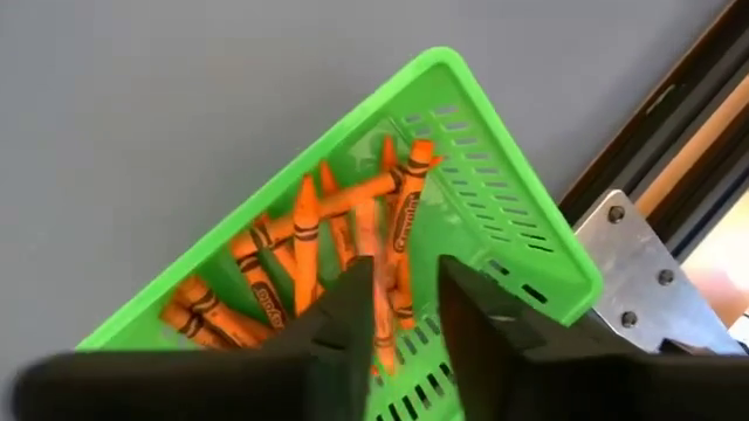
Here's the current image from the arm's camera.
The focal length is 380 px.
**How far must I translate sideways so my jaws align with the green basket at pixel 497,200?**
3.9 centimetres to the right

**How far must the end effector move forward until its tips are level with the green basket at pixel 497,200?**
About 4.4 centimetres

